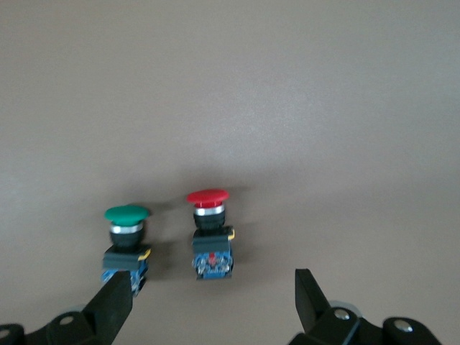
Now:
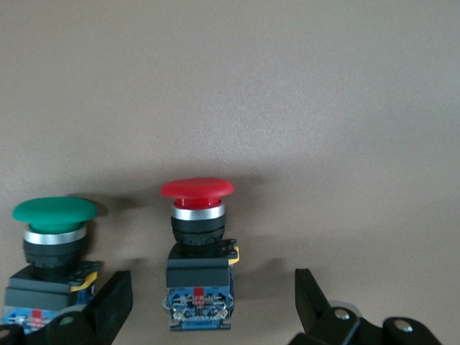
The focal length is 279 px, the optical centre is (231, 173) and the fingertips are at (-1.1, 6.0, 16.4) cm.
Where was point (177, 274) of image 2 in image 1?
[199, 246]
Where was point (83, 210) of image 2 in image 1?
[140, 213]
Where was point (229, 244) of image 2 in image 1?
[228, 228]
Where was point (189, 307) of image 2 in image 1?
[207, 265]
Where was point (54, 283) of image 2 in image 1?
[129, 255]
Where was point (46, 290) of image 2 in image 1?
[125, 259]
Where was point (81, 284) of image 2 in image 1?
[144, 255]
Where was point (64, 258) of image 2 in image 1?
[133, 241]
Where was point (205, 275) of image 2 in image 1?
[215, 246]
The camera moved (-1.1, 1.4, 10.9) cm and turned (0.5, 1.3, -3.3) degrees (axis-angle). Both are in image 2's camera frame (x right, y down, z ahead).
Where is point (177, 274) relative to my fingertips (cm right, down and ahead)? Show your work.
In image 1: (199, 246)
Lens distortion: small
Without the rotation = (199, 246) rotated by (-0.5, -1.3, 3.3) degrees = (188, 247)
Parallax in y = 247 - 274 = -27 px
Pixels from centre = 247 - 173 = 74 px
Depth = (focal length × move down - pixels from centre × move ahead) / parallax = (279 × 1.4 - 74 × 10.9) / (-27) = (390.6 - 806.6) / (-27) = -416 / (-27) = 15.4 cm
Right of the camera = (x - centre x) × depth / focal length = (177 - 231) × 15.4 / 279 = -3.0 cm
Down from the camera = (y - centre y) × depth / focal length = (274 - 173) × 15.4 / 279 = 5.6 cm
Offset = (right, down, depth) - fingertips = (-3.0, 5.6, 15.4) - (-1.1, 6.0, 16.4) = (-1.9, -0.4, -1.0) cm
Would the fingertips close on that exact spot? yes
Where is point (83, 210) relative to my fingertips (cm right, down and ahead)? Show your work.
In image 1: (140, 213)
Lens distortion: small
Without the rotation = (140, 213) rotated by (-0.5, -1.3, 3.3) degrees = (131, 210)
Parallax in x = 131 - 83 = 48 px
Pixels from centre = 131 - 231 = -100 px
Depth = (focal length × move right - pixels from centre × move ahead) / parallax = (279 × (-1.1) - (-100) × 10.9) / 48 = (-306.9 - (-1090)) / 48 = 783.1 / 48 = 16.3 cm
Right of the camera ≈ -8.8 cm
Down from the camera ≈ 2.2 cm
Offset = (right, down, depth) - fingertips = (-8.8, 2.2, 16.3) - (-1.1, 6.0, 16.4) = (-7.7, -3.8, -0.1) cm
Would the fingertips close on that exact spot? no
